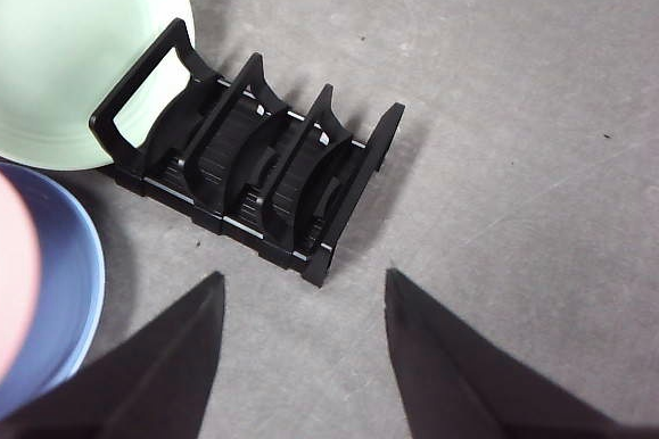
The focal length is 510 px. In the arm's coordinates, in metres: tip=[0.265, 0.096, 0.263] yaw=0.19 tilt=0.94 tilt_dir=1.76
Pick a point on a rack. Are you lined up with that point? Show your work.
Rack: at (254, 173)
Spot straight below the gripper: (300, 416)
Gap right in the image ~ -0.037 m
Gap up in the image ~ 0.163 m
Image right, in the arm's axes = (cos(yaw), sin(yaw)) = (cos(0.19), sin(0.19)) = (0.982, 0.189)
Image up, in the arm's axes = (-sin(yaw), cos(yaw)) = (-0.189, 0.982)
Move = gap right * image right + gap up * image up = -0.037 * (0.982, 0.189) + 0.163 * (-0.189, 0.982) = (-0.067, 0.153) m
Target = tip + move = (0.265, 0.096) + (-0.067, 0.153) = (0.198, 0.249) m
Length of the move = sqrt((-0.067)**2 + 0.153**2) = 0.167 m
Lined up (within 0.02 m)? 0.167 >= 0.02, so no
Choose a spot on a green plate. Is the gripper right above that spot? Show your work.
Green plate: at (33, 18)
Spot straight below the gripper: (300, 416)
Gap right in the image ~ -0.185 m
Gap up in the image ~ 0.230 m
Image right, in the arm's axes = (cos(yaw), sin(yaw)) = (cos(0.19), sin(0.19)) = (0.982, 0.189)
Image up, in the arm's axes = (-sin(yaw), cos(yaw)) = (-0.189, 0.982)
Move = gap right * image right + gap up * image up = -0.185 * (0.982, 0.189) + 0.230 * (-0.189, 0.982) = (-0.225, 0.191) m
Target = tip + move = (0.265, 0.096) + (-0.225, 0.191) = (0.040, 0.287) m
Length of the move = sqrt((-0.225)**2 + 0.191**2) = 0.295 m
Lined up (within 0.02 m)? 0.295 >= 0.02, so no
